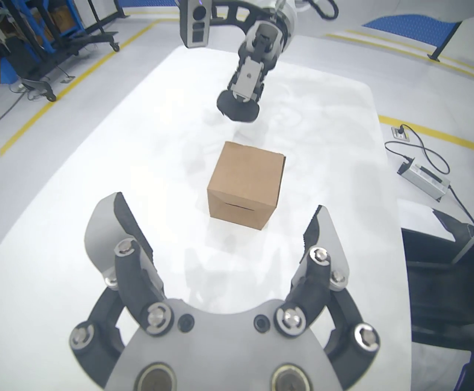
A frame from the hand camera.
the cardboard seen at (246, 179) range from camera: 21.1cm.
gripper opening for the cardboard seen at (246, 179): 8.1cm.
